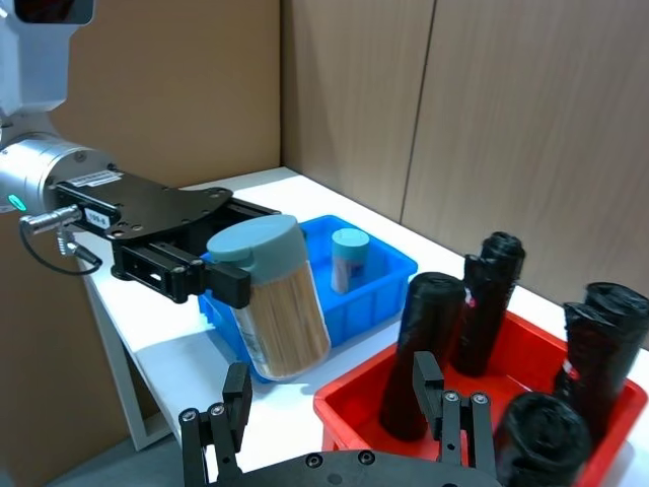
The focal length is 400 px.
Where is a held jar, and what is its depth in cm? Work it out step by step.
Location: (274, 296)
Opposite edges: (247, 220), (305, 370)
Size in the image = sqrt((305 - 247)**2 + (370 - 220)**2) = 161 px
Actual size ~ 8.8 cm
Distance from the camera = focal length * actual size / size in the image = 400 * 8.8 / 161 = 21.9 cm
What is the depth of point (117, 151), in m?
0.729
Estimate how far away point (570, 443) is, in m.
0.193
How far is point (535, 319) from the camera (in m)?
0.535
